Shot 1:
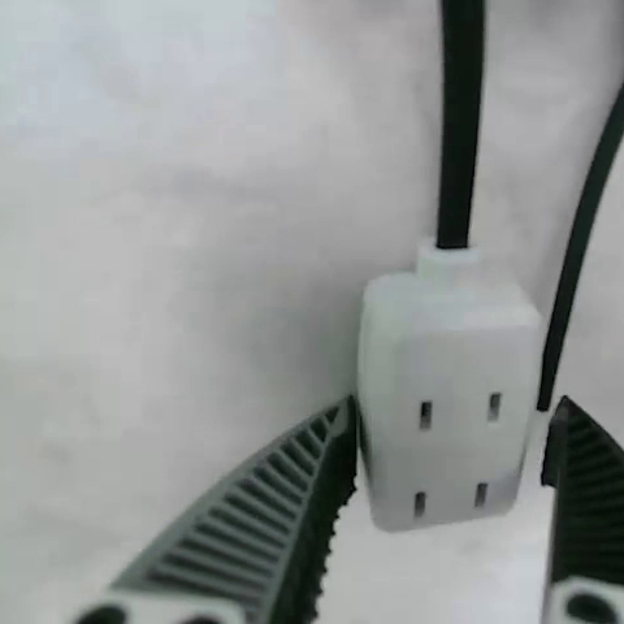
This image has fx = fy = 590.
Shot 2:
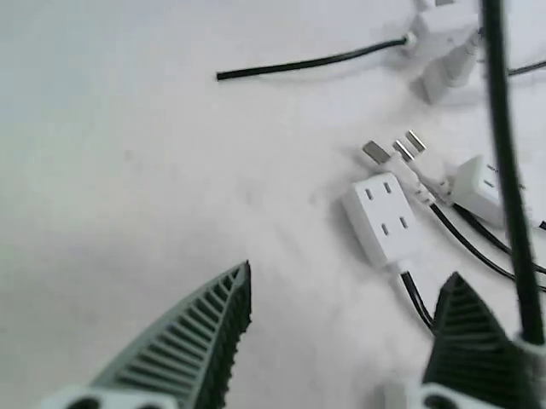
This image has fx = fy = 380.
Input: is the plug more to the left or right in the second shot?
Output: right
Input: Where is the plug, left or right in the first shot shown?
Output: right
